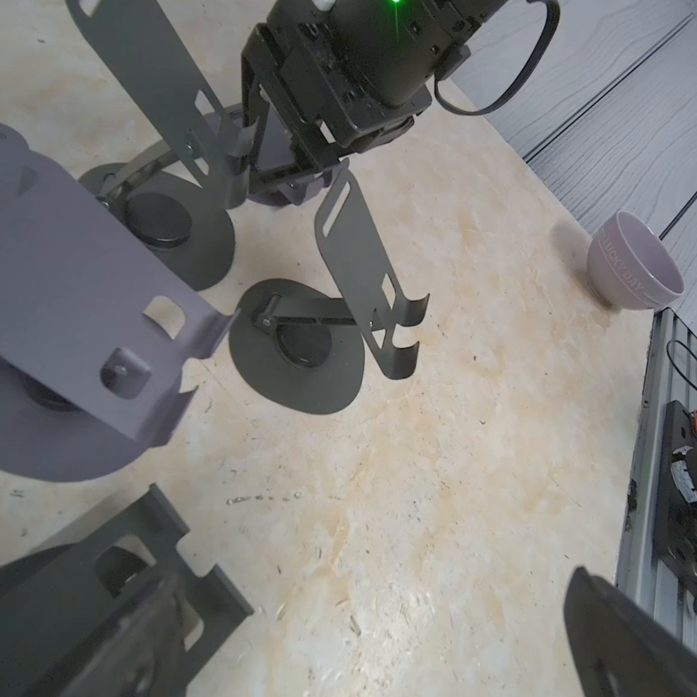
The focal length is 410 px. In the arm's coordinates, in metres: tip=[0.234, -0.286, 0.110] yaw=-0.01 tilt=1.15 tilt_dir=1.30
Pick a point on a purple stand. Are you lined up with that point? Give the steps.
Purple stand: pixel (18, 271)
Where the gripper would land if lowered straight down: (245, 622)
Offset right in the picture ≈ -0.098 m
Offset up in the picture ≈ 0.073 m
Picture right, in the arm's axes = (cos(yaw), sin(yaw)) = (cos(-0.01), sin(-0.01)) = (1.000, -0.010)
Picture up, in the arm's axes = (-sin(yaw), cos(yaw)) = (0.010, 1.000)
Move = offset right * picture right + offset up * picture up = -0.098 * (1.000, -0.010) + 0.073 * (0.010, 1.000) = (-0.097, 0.074) m
Goal = tip + move = (0.234, -0.286) + (-0.097, 0.074) = (0.137, -0.212) m
Length of the move = sqrt((-0.097)^2 + 0.074^2) = 0.122 m
Lined up (within 0.02 m)? 0.122 >= 0.02, so no
